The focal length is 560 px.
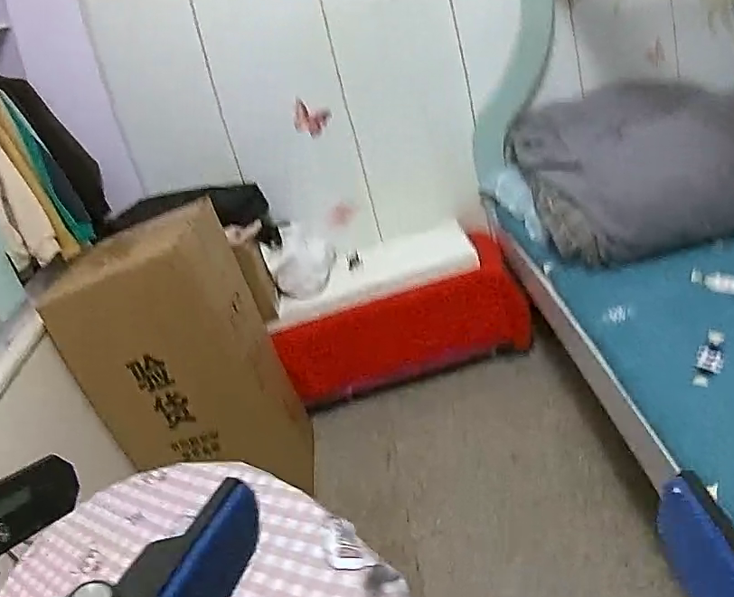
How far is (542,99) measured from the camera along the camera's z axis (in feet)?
5.75

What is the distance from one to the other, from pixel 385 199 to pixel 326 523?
1.48 meters

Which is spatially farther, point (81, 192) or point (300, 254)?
point (300, 254)

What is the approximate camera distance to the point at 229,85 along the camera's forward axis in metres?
1.69

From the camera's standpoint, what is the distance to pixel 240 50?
1641 millimetres

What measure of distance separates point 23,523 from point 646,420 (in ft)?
3.18

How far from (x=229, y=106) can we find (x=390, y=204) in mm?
647

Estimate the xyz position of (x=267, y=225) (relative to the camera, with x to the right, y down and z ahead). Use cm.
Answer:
(-32.4, -23.3, 176.9)

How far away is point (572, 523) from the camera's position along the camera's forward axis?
3.897ft

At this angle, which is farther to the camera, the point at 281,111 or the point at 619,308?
the point at 281,111

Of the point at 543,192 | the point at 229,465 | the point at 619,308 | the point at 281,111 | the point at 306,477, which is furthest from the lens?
the point at 281,111

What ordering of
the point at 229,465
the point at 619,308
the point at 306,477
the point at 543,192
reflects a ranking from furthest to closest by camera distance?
the point at 306,477 > the point at 543,192 > the point at 619,308 > the point at 229,465

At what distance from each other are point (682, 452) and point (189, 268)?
41.12 inches

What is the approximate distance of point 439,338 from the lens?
173.1cm

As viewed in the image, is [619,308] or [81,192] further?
[81,192]

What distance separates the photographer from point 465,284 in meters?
1.66

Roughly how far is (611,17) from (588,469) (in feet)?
4.85

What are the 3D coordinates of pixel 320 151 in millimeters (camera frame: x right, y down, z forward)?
(-163, -486, 1814)

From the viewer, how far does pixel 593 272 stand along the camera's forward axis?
51.75 inches

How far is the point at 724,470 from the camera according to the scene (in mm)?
704

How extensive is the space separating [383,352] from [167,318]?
2.380 feet

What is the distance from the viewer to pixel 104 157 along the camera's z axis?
1.67m

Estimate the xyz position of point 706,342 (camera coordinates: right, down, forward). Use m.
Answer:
(0.672, 0.082, 0.964)
